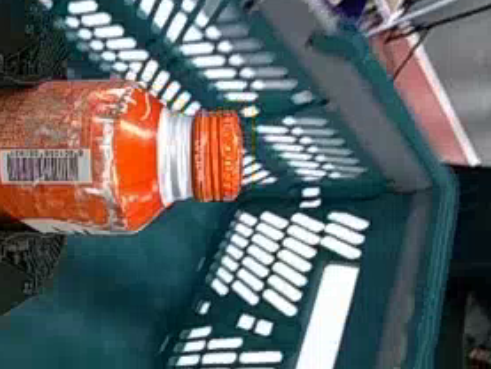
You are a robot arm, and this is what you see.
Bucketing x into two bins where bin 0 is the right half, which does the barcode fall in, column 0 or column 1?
Column 1.
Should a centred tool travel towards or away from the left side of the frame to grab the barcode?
Towards.
